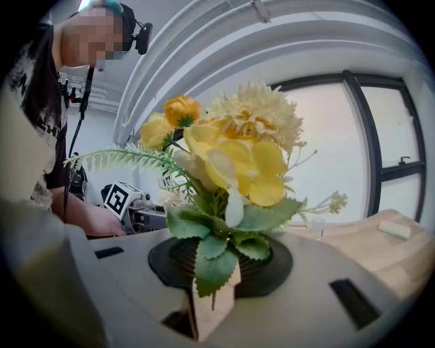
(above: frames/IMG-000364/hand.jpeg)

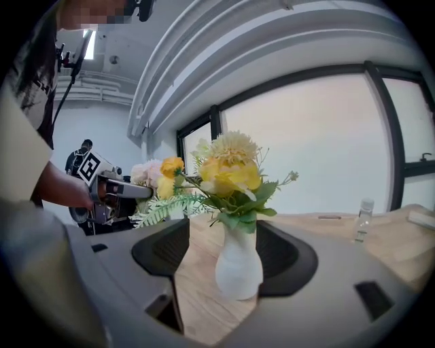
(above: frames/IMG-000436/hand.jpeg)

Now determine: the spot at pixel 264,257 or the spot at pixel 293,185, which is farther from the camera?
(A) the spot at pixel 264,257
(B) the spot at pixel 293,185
B
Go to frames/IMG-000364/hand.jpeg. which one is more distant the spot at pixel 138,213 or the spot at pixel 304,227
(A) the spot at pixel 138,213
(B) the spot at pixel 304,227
B
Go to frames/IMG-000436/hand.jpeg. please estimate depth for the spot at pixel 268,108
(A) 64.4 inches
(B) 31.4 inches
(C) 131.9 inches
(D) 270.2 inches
B
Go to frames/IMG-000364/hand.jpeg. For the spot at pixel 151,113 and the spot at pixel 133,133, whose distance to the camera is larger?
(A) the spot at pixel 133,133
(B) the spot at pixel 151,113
A
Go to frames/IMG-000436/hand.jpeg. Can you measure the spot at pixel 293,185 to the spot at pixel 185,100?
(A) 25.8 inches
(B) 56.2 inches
B
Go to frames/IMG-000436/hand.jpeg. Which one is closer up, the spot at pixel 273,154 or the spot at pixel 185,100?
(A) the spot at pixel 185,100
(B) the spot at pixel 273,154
B
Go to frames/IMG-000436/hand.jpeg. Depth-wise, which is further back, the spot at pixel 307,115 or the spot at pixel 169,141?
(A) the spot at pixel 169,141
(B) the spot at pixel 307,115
A
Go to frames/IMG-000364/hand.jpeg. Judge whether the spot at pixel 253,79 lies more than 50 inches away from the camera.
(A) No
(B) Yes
A
